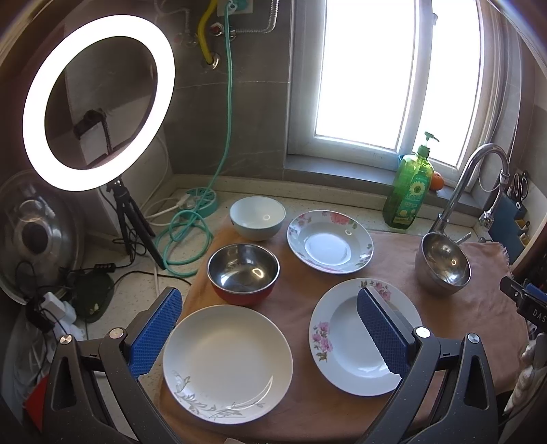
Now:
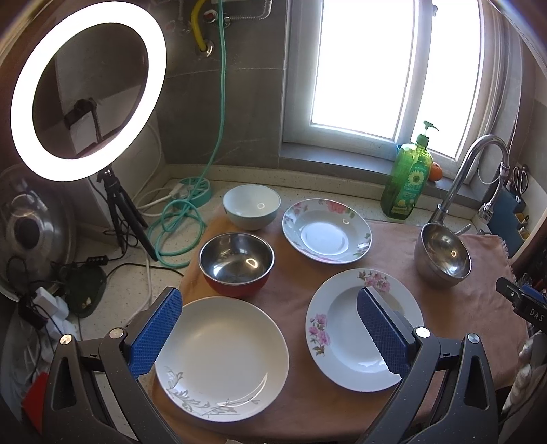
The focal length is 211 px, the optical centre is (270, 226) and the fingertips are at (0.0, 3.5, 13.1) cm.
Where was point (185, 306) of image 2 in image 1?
[193, 313]
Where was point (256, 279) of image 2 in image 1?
[262, 289]
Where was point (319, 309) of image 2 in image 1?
[322, 317]
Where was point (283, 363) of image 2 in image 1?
[288, 368]
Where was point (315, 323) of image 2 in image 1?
[318, 330]
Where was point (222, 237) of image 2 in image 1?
[229, 248]
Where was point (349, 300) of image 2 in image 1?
[351, 308]
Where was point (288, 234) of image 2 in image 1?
[293, 245]
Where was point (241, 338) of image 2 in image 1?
[247, 344]
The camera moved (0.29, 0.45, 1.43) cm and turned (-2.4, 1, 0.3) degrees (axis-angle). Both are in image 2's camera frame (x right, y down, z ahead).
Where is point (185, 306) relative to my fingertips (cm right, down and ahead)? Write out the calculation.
Match in image 1: (193, 313)
Lens distortion: too large to triangulate
Estimated depth ≈ 27.0 cm
Right of the camera ≈ -12.1 cm
Down from the camera ≈ 11.5 cm
Offset = (right, down, depth) − fingertips = (-12.1, 11.5, 27.0) − (0.0, 3.5, 13.1) = (-12.1, 8.0, 13.9) cm
Is that point where the fingertips would close? no
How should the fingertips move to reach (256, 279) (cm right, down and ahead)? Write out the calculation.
Match in image 1: (262, 289)
Lens distortion: small
Without the rotation = (262, 289) rotated by (2.4, -1, -0.3) degrees = (259, 280)
Shift in x = 259 − 256 = 3 px, too small to triangulate
Estimated depth ≈ 26.8 cm
Right of the camera ≈ -1.7 cm
Down from the camera ≈ 6.9 cm
Offset = (right, down, depth) − fingertips = (-1.7, 6.9, 26.8) − (0.0, 3.5, 13.1) = (-1.7, 3.4, 13.7) cm
Is that point where the fingertips would close? no
